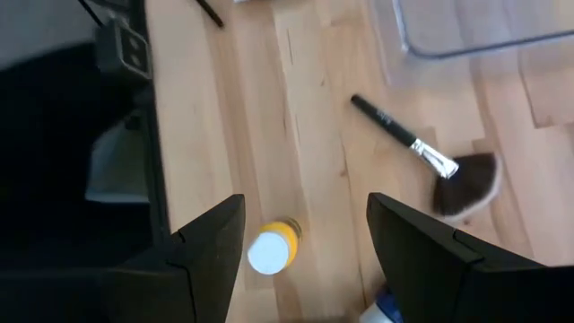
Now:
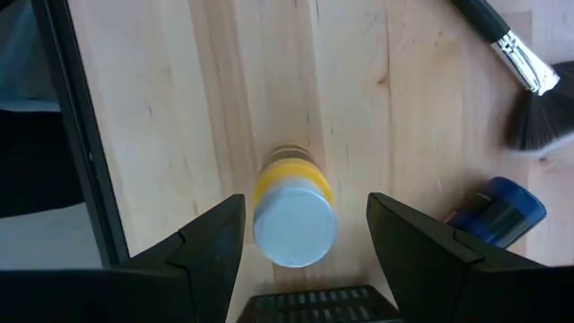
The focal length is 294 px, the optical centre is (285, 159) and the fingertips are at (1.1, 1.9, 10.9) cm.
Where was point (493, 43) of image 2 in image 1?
[410, 146]
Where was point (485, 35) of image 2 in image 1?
[403, 142]
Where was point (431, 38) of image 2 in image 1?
[371, 147]
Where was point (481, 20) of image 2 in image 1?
[398, 132]
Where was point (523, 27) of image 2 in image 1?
[429, 137]
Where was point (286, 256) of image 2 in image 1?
[266, 270]
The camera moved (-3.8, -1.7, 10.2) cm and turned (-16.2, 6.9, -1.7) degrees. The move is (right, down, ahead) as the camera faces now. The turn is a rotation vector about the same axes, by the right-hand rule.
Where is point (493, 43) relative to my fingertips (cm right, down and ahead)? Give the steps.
In image 1: (410, 146)
Lens distortion: small
Without the rotation = (410, 146) rotated by (16.2, -6.9, 1.7) degrees = (377, 65)
Disparity in x = 377 - 493 = -116 px
Pixels from centre = 377 - 285 = 92 px
Depth = (focal length · move right - pixels from centre · move ahead) / disparity = (294 · (-3.8) - 92 · 10.2) / (-116) = (-1117.2 - 938.4) / (-116) = -2055.6 / (-116) = 17.7 cm
Right of the camera ≈ 12.7 cm
Down from the camera ≈ -7.2 cm
Offset = (right, down, depth) - fingertips = (12.7, -7.2, 17.7) - (1.1, 1.9, 10.9) = (11.6, -9.1, 6.8) cm
Would the fingertips close on that exact spot? no
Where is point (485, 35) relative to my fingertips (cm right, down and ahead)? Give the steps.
In image 1: (403, 142)
Lens distortion: small
Without the rotation = (403, 142) rotated by (16.2, -6.9, 1.7) degrees = (370, 60)
Disparity in x = 370 - 485 = -115 px
Pixels from centre = 370 - 285 = 85 px
Depth = (focal length · move right - pixels from centre · move ahead) / disparity = (294 · (-3.8) - 85 · 10.2) / (-115) = (-1117.2 - 867) / (-115) = -1984.2 / (-115) = 17.3 cm
Right of the camera ≈ 11.9 cm
Down from the camera ≈ -7.4 cm
Offset = (right, down, depth) - fingertips = (11.9, -7.4, 17.3) - (1.1, 1.9, 10.9) = (10.8, -9.3, 6.4) cm
Would the fingertips close on that exact spot? no
